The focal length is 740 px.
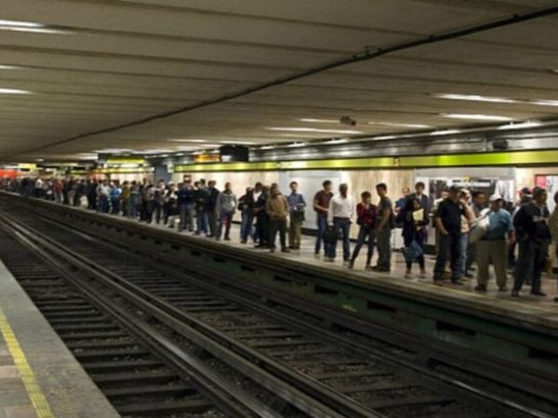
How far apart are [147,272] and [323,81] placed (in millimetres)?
8903

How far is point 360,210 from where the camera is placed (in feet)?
46.5

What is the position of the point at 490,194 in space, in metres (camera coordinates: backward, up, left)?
(-16.04, 0.32, -4.54)

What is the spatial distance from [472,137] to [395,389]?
977 cm

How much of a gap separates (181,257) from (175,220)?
10370 mm

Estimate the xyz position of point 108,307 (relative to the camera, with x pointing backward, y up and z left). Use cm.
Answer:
(-1161, -156, 270)

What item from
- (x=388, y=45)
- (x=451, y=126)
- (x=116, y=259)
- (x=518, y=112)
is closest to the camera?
(x=388, y=45)

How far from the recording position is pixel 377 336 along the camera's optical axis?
10305mm

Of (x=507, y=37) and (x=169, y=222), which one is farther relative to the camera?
(x=169, y=222)

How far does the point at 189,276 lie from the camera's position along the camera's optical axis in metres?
16.0

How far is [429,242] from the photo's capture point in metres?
18.3

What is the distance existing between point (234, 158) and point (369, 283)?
430 inches

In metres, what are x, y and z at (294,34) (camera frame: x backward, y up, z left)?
(-7.19, 1.70, -0.15)

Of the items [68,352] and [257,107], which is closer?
[68,352]

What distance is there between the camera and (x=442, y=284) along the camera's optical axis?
39.1ft

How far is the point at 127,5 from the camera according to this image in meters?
6.17

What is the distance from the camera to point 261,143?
23.7 metres

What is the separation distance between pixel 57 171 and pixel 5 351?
61.8 meters

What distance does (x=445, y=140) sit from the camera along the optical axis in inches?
679

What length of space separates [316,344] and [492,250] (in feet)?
11.5

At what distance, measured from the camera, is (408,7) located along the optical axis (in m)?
6.01

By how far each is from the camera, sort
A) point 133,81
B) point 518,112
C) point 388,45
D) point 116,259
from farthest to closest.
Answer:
1. point 116,259
2. point 518,112
3. point 133,81
4. point 388,45

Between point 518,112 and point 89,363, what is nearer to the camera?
point 89,363
